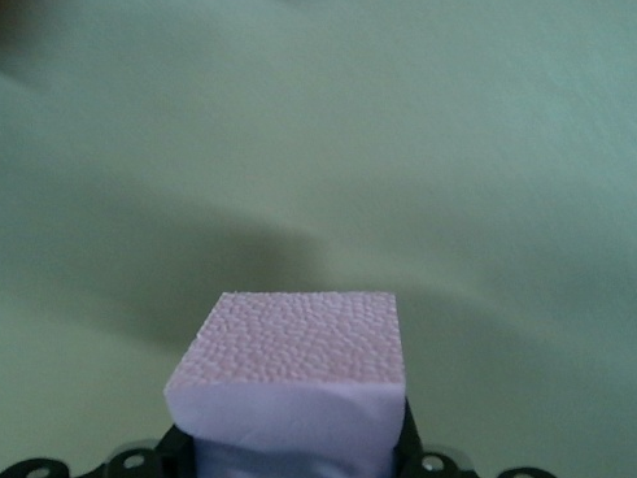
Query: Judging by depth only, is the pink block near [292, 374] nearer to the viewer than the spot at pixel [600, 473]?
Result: yes
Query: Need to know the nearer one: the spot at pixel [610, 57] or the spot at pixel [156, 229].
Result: the spot at pixel [610, 57]
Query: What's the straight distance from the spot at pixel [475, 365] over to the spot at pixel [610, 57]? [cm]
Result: about 14.9 cm
